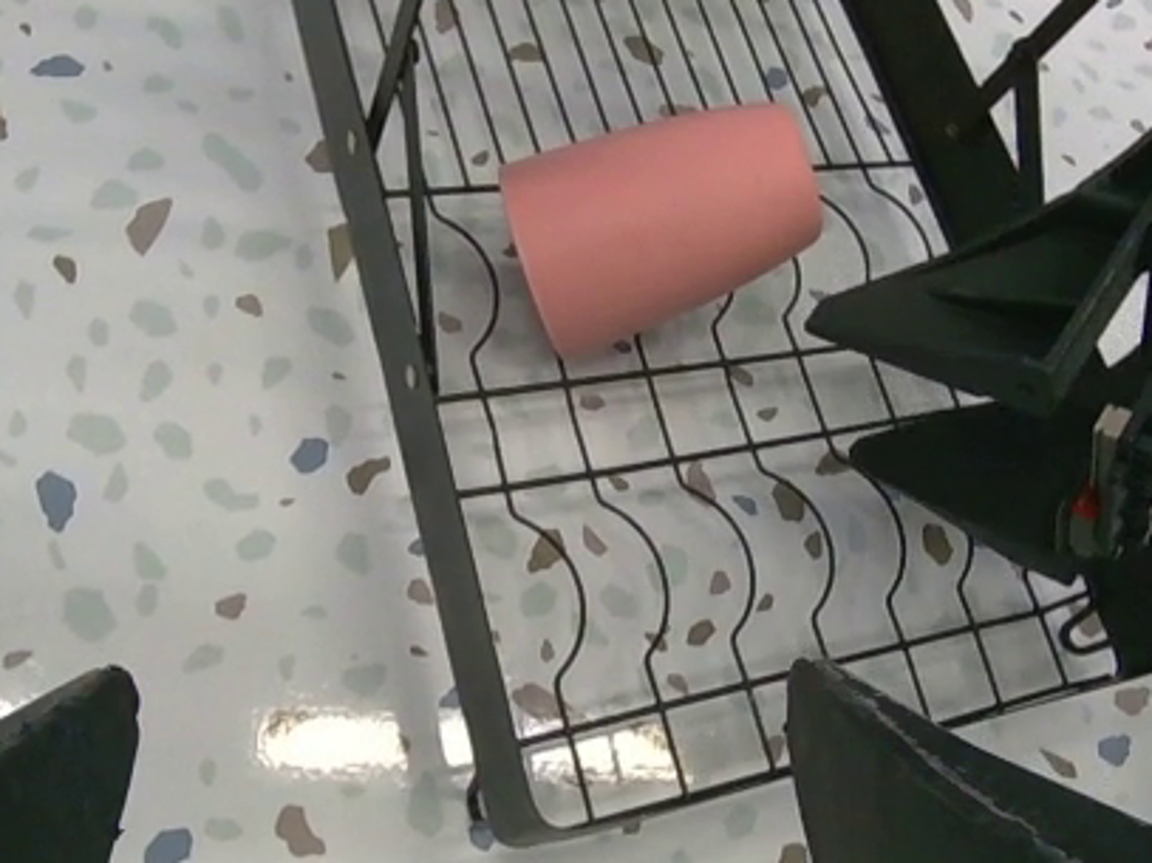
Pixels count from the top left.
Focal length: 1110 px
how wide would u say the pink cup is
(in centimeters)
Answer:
6.8 centimetres
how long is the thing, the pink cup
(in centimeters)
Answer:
11.2 centimetres
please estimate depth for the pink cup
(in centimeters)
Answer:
38.9 centimetres
